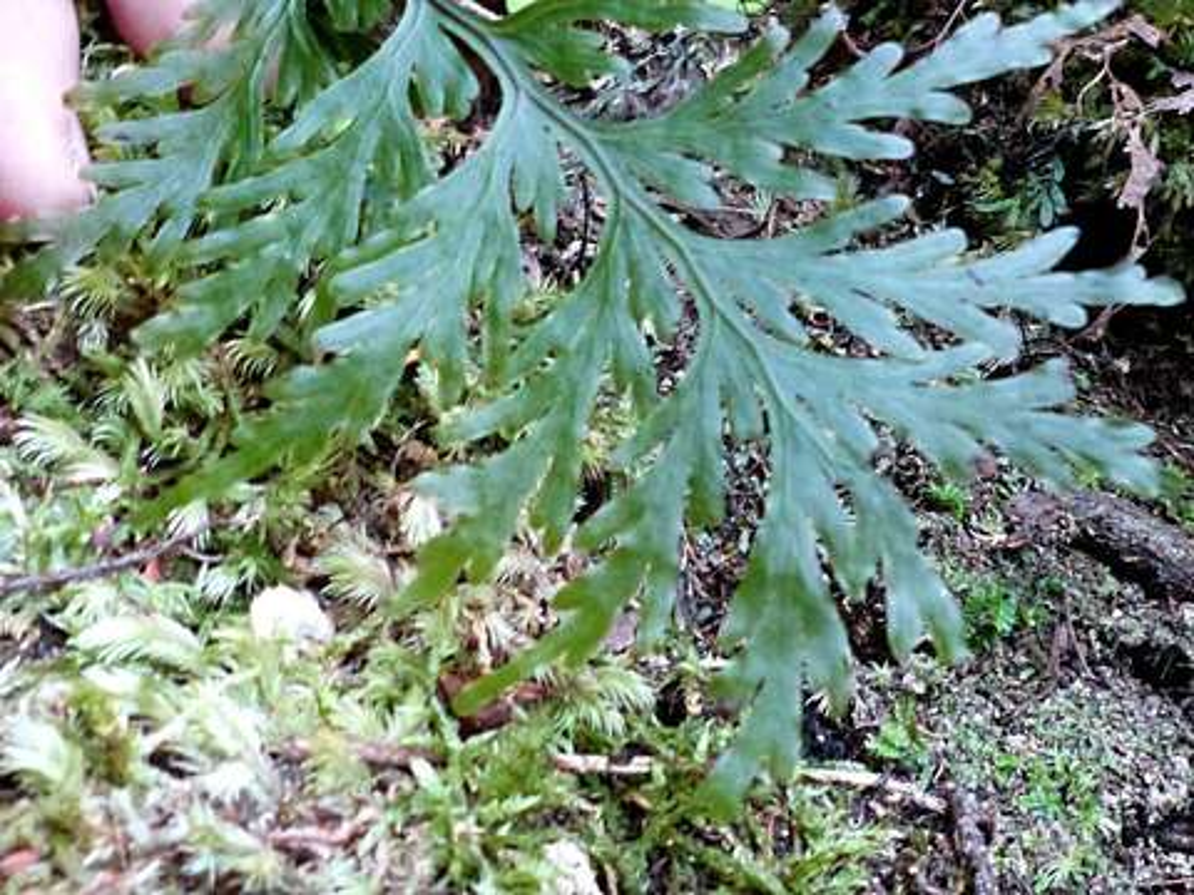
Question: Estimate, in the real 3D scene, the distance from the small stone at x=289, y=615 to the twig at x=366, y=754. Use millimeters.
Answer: 33 mm.

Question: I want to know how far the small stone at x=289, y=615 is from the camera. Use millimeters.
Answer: 386 mm.

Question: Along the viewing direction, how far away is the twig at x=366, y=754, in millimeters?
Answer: 369 mm.

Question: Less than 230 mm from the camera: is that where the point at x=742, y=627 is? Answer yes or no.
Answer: No.

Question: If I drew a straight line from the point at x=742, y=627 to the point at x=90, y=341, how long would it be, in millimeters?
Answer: 148 mm.

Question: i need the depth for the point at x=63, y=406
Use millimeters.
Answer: 408 mm.

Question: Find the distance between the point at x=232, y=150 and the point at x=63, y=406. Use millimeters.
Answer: 61 mm.

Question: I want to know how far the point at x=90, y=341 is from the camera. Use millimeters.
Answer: 415 mm.

